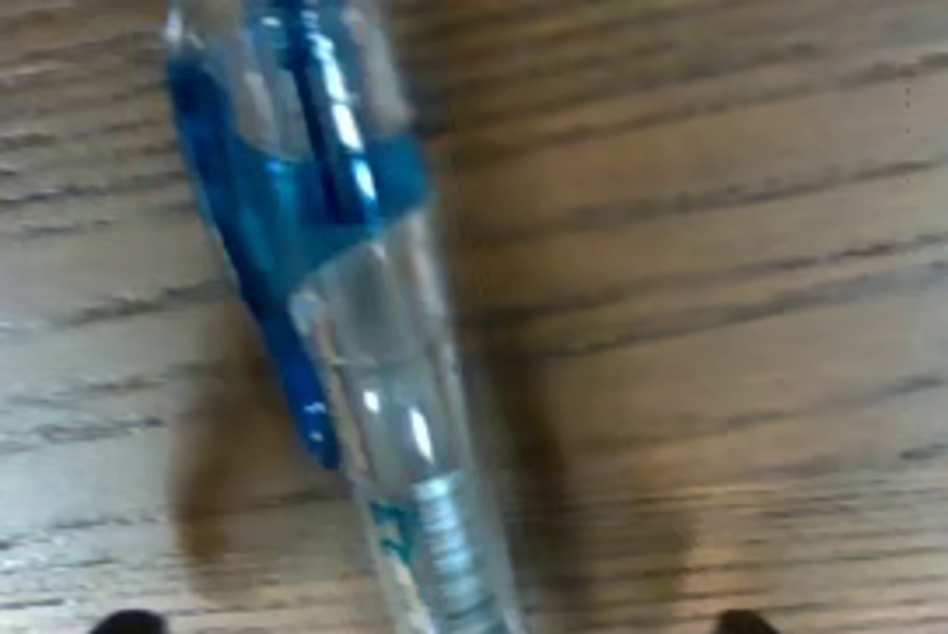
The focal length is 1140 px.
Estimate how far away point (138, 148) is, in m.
0.085
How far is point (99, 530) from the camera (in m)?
0.104
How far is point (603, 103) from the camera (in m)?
0.081
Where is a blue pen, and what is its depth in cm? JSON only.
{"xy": [288, 96], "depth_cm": 7.1}
